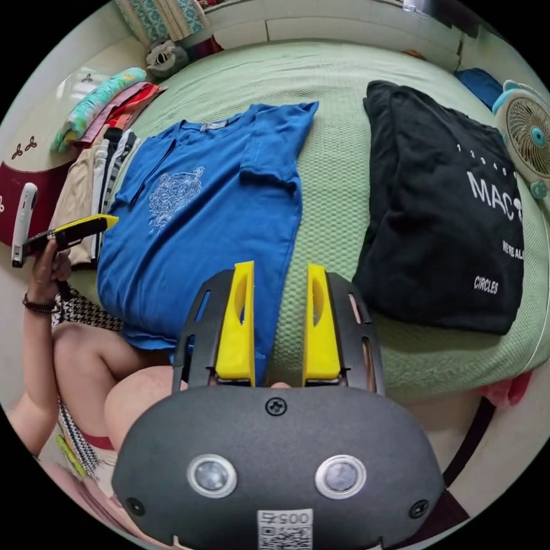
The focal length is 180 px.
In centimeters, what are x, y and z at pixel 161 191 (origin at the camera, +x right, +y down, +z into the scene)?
(-21.8, -15.7, 28.0)

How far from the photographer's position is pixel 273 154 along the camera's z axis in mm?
231

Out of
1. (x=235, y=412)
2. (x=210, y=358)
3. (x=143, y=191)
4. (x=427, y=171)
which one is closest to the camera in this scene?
(x=235, y=412)

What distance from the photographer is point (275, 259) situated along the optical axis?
0.20 m

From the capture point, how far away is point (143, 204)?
11.26 inches

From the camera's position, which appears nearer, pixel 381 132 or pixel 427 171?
pixel 427 171

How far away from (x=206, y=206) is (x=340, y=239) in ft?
0.64

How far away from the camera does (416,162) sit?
0.423ft

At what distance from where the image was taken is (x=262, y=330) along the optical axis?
0.20 m

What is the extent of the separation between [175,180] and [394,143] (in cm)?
35.2

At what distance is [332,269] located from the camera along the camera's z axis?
18.8 centimetres

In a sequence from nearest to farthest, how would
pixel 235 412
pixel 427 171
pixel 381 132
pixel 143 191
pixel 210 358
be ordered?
pixel 235 412 < pixel 210 358 < pixel 427 171 < pixel 381 132 < pixel 143 191

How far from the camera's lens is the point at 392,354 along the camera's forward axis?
0.16 meters

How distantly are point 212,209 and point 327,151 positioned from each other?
0.19 metres

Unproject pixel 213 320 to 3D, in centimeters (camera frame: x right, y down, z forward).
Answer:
(-2.8, 2.1, 7.8)

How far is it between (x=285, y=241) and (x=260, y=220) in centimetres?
4.5

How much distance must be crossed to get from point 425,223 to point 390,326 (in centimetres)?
11.0

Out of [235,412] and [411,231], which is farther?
[411,231]

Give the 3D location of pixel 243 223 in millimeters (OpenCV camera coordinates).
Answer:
(-41, -66, 222)

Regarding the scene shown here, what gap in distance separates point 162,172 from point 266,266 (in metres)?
0.31

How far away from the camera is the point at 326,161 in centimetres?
21.9

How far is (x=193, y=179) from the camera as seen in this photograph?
0.870 feet
